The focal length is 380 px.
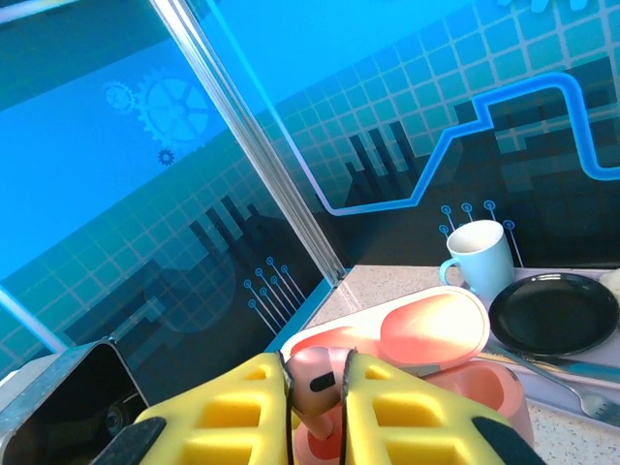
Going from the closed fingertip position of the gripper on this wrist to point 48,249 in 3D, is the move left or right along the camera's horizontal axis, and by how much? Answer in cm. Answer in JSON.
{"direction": "left", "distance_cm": 40.0}

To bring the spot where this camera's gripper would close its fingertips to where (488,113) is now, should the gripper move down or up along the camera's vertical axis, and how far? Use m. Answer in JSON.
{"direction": "up", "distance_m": 0.200}

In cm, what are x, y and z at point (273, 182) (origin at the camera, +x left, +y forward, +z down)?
(8.3, 83.2, -11.8)

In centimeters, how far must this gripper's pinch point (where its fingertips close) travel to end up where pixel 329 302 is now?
73.8

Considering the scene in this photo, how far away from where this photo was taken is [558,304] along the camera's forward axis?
507 mm

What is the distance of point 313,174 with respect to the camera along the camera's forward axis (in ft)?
2.609

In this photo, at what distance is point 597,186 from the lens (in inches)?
19.03

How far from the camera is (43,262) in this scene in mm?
565

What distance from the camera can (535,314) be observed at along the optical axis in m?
0.512

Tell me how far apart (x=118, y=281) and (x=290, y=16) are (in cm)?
51.5

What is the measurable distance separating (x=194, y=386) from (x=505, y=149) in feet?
2.200

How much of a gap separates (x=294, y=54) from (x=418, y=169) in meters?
0.285

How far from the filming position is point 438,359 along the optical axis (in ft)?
0.344

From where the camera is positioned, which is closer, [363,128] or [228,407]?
[228,407]

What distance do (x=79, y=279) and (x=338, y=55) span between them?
53.9 centimetres

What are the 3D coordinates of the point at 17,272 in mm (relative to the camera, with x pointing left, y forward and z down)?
(426, 544, 53)

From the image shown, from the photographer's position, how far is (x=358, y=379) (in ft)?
0.250

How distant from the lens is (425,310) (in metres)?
0.109

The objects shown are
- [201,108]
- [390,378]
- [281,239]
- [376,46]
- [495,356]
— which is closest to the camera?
[390,378]

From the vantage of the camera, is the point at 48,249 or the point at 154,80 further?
the point at 154,80

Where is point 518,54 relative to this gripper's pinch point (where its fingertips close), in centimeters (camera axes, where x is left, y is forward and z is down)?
(-24.6, 35.4, -25.1)

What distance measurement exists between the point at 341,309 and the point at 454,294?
2.253 feet

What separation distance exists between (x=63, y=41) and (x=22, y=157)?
200 mm

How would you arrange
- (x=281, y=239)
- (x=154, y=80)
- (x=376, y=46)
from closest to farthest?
(x=376, y=46) → (x=154, y=80) → (x=281, y=239)

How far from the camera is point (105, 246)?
2.042ft

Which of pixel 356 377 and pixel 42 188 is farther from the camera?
pixel 42 188

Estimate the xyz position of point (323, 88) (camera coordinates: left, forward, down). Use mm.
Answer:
(-20, 646, -252)
